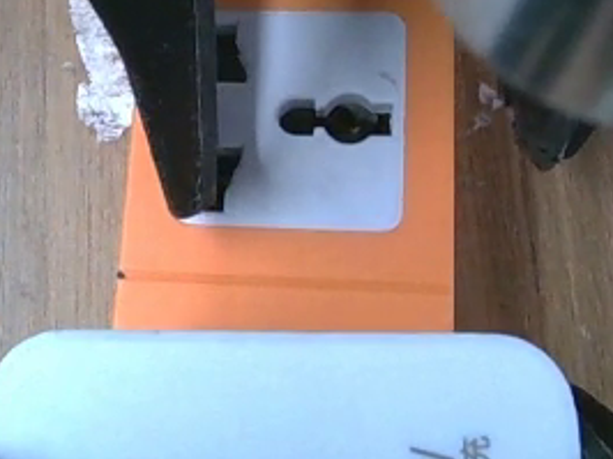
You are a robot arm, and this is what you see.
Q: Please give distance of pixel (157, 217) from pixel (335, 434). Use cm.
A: 6.3 centimeters.
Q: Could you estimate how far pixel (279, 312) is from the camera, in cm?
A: 12.9 centimeters.
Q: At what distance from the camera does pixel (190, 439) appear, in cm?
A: 7.7 centimeters.
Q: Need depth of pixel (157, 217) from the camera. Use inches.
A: 5.2 inches.
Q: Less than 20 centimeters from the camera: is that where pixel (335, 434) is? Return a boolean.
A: True
